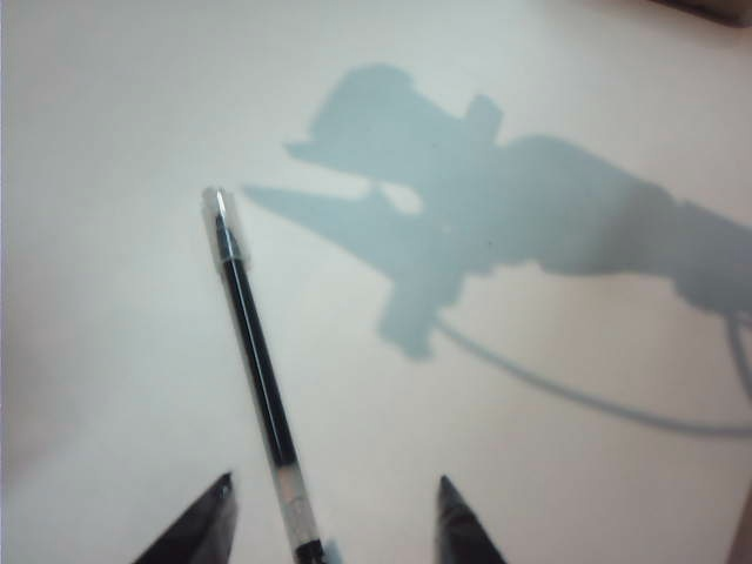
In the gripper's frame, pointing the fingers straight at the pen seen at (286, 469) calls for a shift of 23 mm to the left and 54 mm down.
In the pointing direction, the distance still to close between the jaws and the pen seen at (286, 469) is 54 mm.
